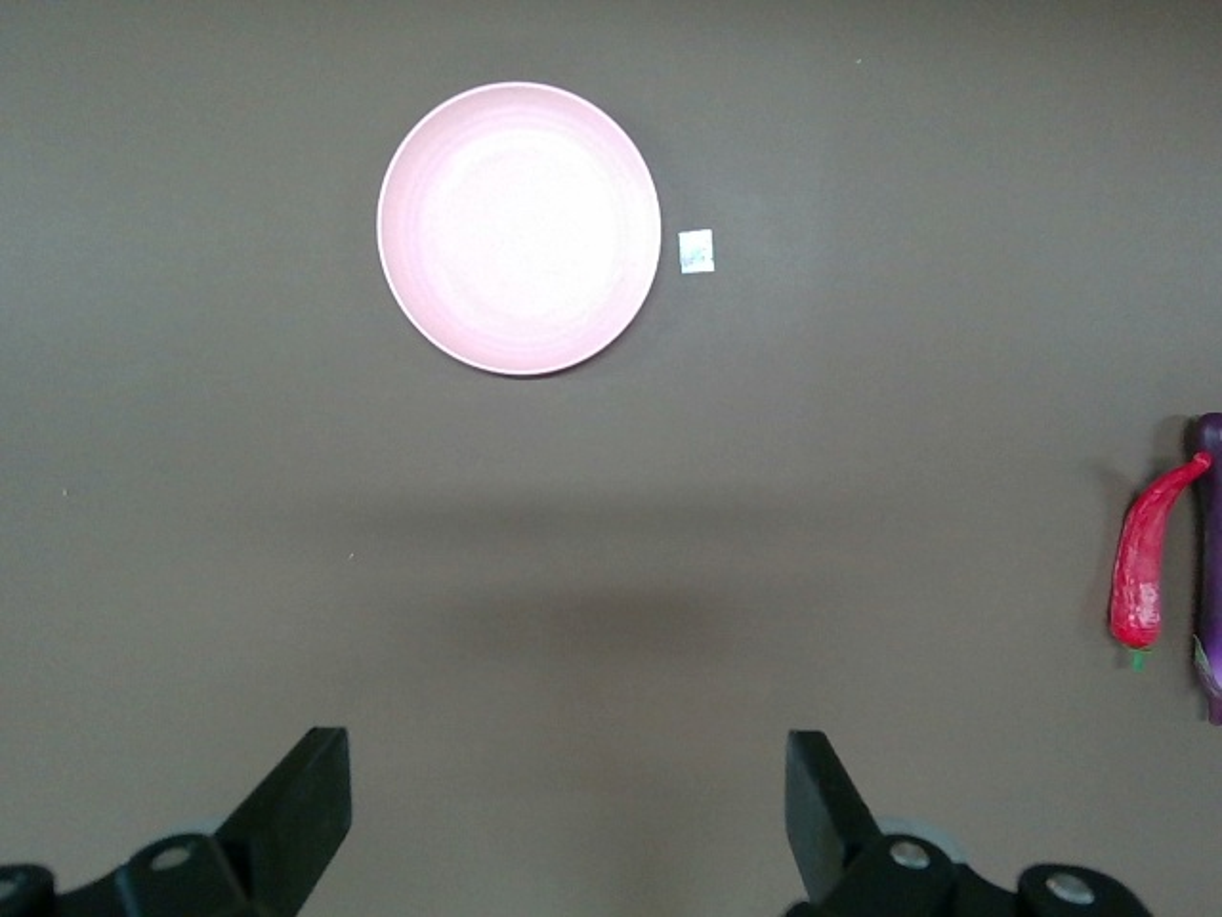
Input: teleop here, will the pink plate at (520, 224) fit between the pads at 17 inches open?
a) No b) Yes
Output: b) Yes
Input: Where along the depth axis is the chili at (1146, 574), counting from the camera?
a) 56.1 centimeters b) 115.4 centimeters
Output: a) 56.1 centimeters
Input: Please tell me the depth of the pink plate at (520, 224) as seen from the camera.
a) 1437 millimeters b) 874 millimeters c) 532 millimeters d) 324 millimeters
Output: c) 532 millimeters
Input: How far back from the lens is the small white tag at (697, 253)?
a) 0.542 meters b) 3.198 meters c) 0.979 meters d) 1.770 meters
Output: a) 0.542 meters
